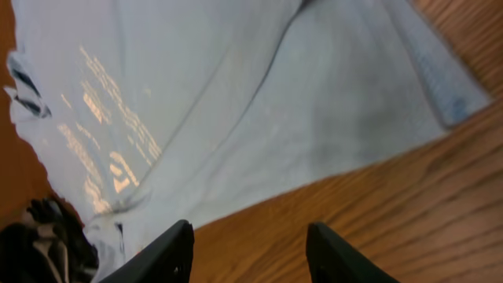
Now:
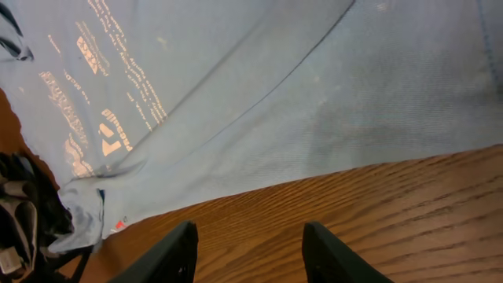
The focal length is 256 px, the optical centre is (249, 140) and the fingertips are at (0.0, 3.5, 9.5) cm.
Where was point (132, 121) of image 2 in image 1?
[135, 160]
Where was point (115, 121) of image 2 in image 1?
[122, 161]
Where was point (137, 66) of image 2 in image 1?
[132, 113]
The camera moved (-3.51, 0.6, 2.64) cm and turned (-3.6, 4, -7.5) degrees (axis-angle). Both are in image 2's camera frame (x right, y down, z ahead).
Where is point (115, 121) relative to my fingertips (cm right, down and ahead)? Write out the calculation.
Match in image 1: (122, 161)
Lens distortion: small
With the camera's turn undone = (122, 161) rotated by (3.6, -4, 7.5) degrees = (98, 127)
Parallax in x = 98 - 115 = -17 px
Pixels from centre = 98 - 249 = -151 px
Depth = (focal length · move right - pixels from centre · move ahead) / parallax = (256 · (-3.51) - (-151) · 2.64) / (-17) = (-898.56 - (-398.64)) / (-17) = -499.92 / (-17) = 29.4 cm
Right of the camera = (x - centre x) · depth / focal length = (115 - 249) · 29.4 / 256 = -15.4 cm
Down from the camera = (y - centre y) · depth / focal length = (121 - 140) · 29.4 / 256 = -2.2 cm
From the fingertips = (right, down, depth) - fingertips = (-15.4, -2.2, 29.4) - (0.0, 3.5, 9.5) = (-15.4, -5.7, 19.9) cm
Would closing now pinch that exact spot? no
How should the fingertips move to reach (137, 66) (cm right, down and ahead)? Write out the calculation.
Match in image 1: (132, 113)
Lens distortion: small
With the camera's turn undone = (132, 113) rotated by (3.6, -4, 7.5) degrees = (114, 78)
Parallax in x = 114 - 137 = -23 px
Pixels from centre = 114 - 249 = -135 px
Depth = (focal length · move right - pixels from centre · move ahead) / parallax = (256 · (-3.51) - (-135) · 2.64) / (-23) = (-898.56 - (-356.4)) / (-23) = -542.16 / (-23) = 23.6 cm
Right of the camera = (x - centre x) · depth / focal length = (137 - 249) · 23.6 / 256 = -10.3 cm
Down from the camera = (y - centre y) · depth / focal length = (66 - 140) · 23.6 / 256 = -6.8 cm
From the fingertips = (right, down, depth) - fingertips = (-10.3, -6.8, 23.6) - (0.0, 3.5, 9.5) = (-10.3, -10.3, 14.1) cm
Would closing now pinch that exact spot? no
